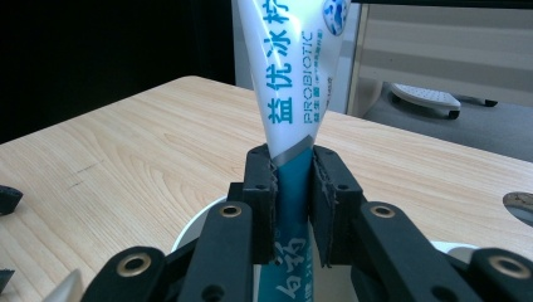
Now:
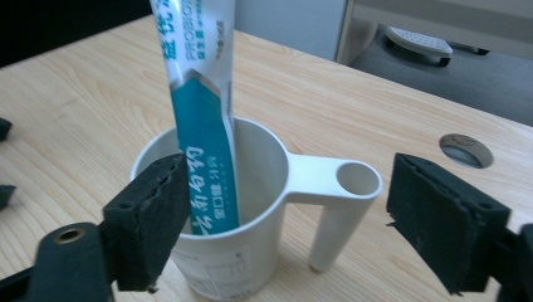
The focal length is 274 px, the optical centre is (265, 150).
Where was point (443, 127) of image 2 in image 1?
[499, 184]
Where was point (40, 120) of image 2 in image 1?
[54, 188]
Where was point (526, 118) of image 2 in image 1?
out of view
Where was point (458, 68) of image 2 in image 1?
[468, 120]
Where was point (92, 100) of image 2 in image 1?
[110, 165]
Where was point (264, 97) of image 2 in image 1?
hidden
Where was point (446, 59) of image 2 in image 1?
[456, 112]
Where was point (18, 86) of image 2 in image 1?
[37, 152]
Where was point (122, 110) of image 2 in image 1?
[142, 175]
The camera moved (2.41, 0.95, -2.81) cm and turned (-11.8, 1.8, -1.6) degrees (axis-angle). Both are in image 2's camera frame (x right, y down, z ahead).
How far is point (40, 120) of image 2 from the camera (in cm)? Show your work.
Match in image 1: (54, 188)
Lens distortion: small
With the camera's turn undone = (54, 188) rotated by (11.8, -1.8, 1.6) degrees = (41, 125)
Parallax in y = 125 - 120 = 5 px, too small to triangulate
Depth ≈ 30.5 cm
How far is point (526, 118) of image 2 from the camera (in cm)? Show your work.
Match in image 1: out of view, so can't triangulate
Depth ≈ 128.1 cm
